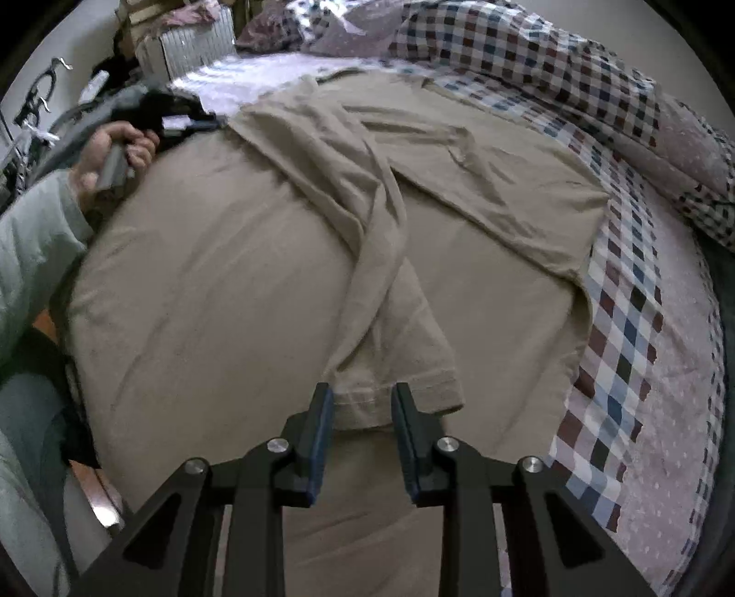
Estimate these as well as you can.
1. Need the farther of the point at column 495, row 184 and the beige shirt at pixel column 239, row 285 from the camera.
point at column 495, row 184
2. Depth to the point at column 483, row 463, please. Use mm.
65
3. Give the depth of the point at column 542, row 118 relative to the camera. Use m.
0.34
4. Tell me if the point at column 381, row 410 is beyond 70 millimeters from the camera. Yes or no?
Yes
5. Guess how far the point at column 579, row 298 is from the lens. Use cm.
18
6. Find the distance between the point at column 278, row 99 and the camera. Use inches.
12
